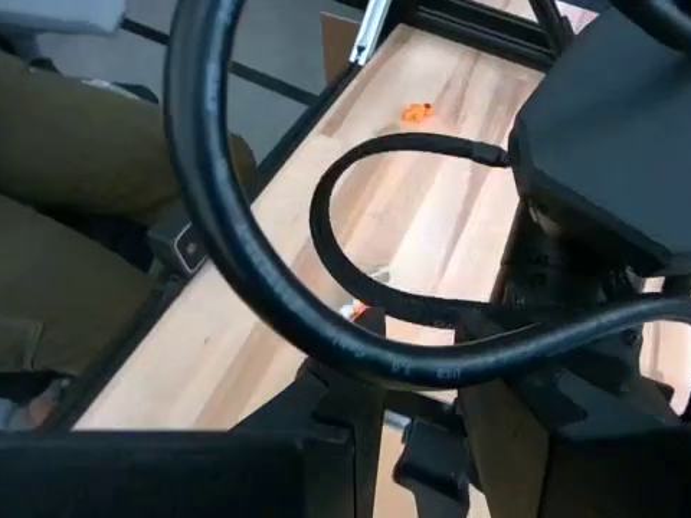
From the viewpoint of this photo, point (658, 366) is 36.3 centimeters away.
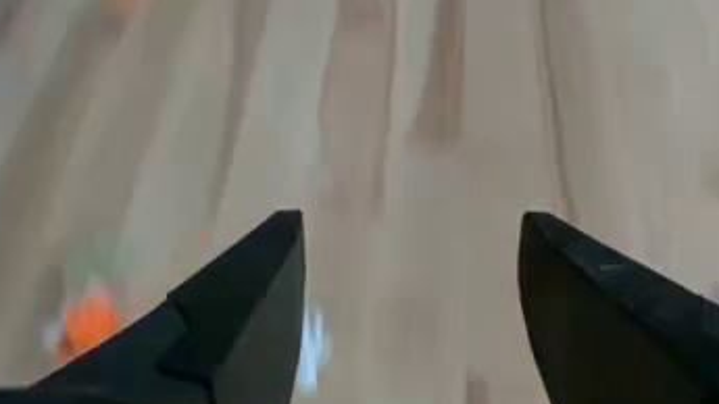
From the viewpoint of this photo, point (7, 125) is 38.9 centimeters away.
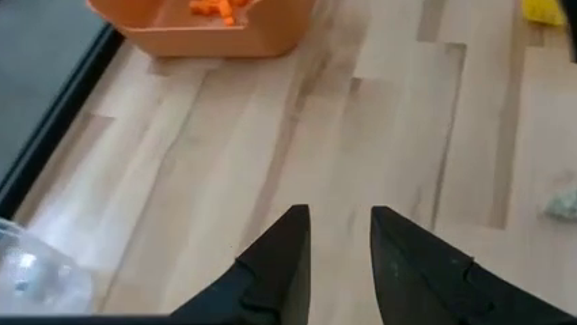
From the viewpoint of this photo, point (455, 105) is 32.9 centimeters away.
